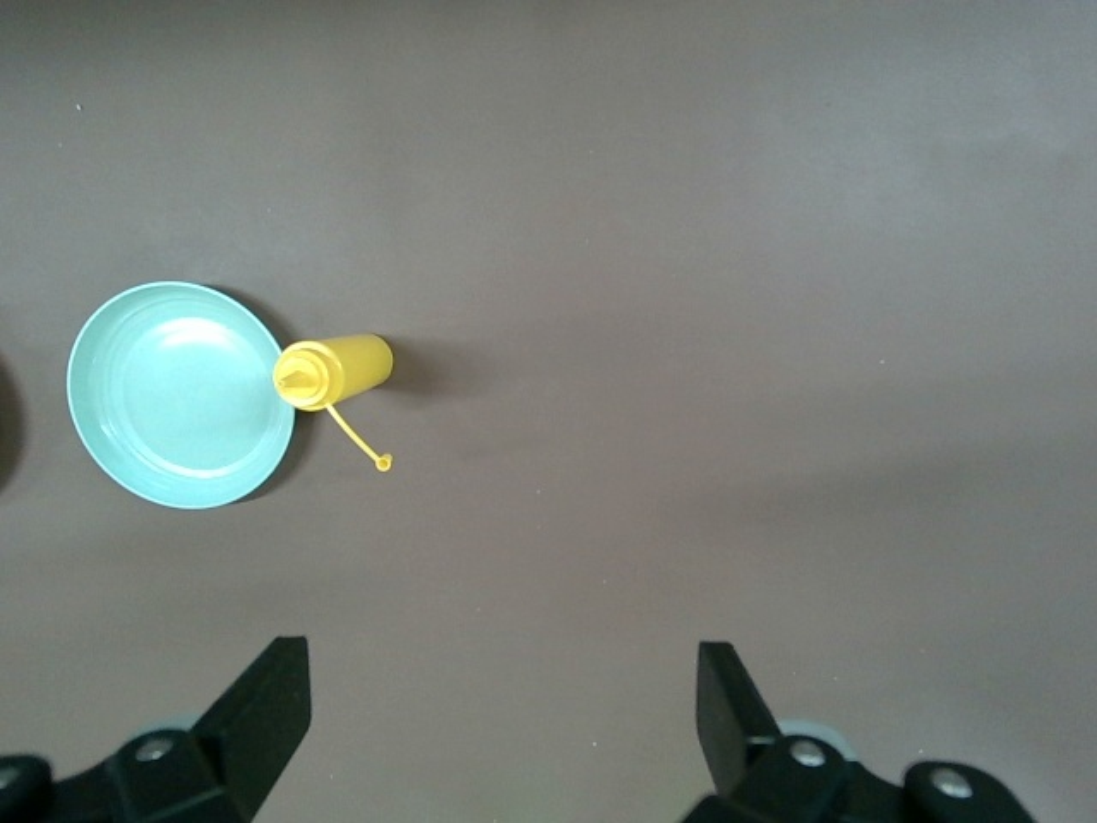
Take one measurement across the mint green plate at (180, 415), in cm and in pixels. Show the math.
Actual size ≈ 19.8 cm
Edges: (156, 284), (200, 507)
Size in the image = √((200 − 156)² + (507 − 284)²) = 227 px
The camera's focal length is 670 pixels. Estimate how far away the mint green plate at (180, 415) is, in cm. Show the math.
Distance from the camera = focal length × actual size / size in the image = 670 × 19.8 / 227 = 58.4 cm
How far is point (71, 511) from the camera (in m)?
0.62
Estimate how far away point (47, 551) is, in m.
0.62
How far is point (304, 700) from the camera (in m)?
0.15
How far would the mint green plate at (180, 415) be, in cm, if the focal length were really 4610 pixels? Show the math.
Distance from the camera = focal length × actual size / size in the image = 4610 × 19.8 / 227 = 402.1 cm
